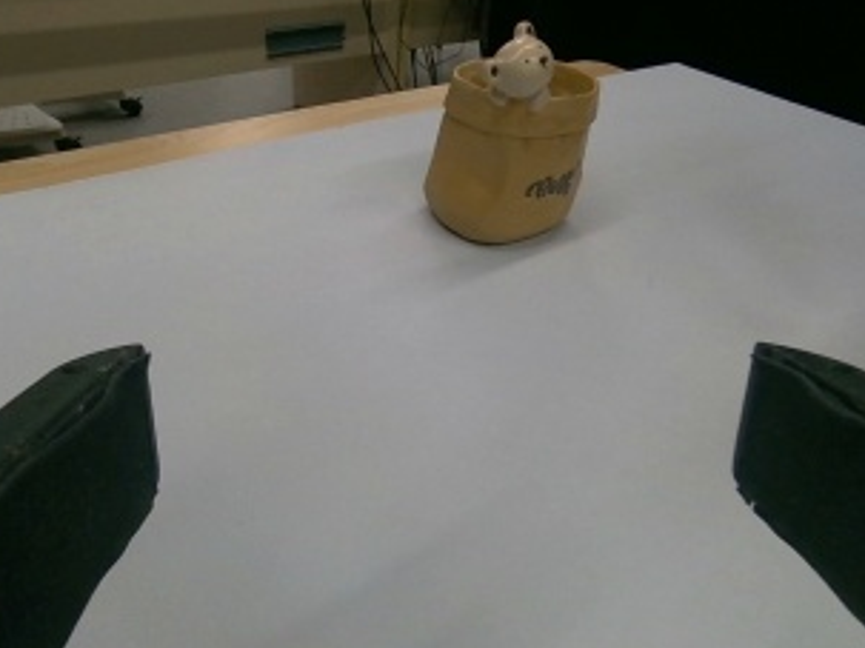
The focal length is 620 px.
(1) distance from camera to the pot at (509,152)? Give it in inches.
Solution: 11.8
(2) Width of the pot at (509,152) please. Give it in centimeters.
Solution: 7.3
